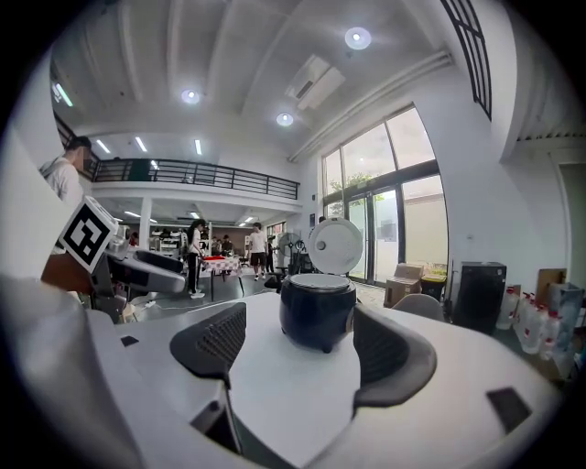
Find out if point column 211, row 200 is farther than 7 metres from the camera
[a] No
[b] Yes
[a] No
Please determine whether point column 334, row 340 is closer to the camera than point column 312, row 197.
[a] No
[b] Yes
[b] Yes
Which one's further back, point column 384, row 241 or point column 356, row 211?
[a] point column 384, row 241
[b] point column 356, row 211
[b] point column 356, row 211
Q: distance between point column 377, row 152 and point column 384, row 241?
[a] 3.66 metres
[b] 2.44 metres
[b] 2.44 metres
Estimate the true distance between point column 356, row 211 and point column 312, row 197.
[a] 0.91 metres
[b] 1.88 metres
[b] 1.88 metres
